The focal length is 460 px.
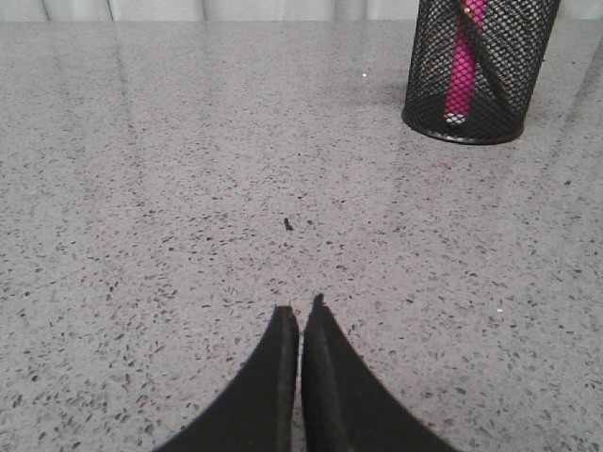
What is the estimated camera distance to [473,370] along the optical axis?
15.7cm

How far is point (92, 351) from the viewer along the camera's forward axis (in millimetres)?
162

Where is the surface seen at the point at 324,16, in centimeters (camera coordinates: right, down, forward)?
(2.8, -23.6, 57.8)

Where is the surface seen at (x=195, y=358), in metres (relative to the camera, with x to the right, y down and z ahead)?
(-0.036, 0.052, 0.160)

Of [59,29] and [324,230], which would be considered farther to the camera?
[59,29]

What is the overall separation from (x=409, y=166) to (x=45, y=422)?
211 mm

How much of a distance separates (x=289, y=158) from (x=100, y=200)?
10.7 centimetres

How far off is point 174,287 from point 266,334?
102 mm

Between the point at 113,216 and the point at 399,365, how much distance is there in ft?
0.497

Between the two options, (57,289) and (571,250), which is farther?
(571,250)

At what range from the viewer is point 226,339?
6.55 inches

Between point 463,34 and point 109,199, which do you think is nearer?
point 109,199

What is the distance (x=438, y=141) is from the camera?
0.299 meters

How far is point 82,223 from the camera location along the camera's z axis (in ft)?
0.731

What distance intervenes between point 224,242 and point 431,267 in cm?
9.2

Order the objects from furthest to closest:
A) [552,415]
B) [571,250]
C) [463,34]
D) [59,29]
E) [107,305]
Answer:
[59,29]
[463,34]
[571,250]
[107,305]
[552,415]

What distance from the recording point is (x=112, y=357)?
16.0 cm

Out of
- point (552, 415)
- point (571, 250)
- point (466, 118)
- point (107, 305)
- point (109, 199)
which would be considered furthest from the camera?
point (466, 118)

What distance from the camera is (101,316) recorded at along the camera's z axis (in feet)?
0.572

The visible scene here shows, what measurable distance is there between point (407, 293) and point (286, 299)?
0.048 metres

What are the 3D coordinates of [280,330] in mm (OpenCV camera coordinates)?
(-5, 26, 97)

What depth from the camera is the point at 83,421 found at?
14.1cm

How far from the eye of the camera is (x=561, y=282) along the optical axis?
19.3cm
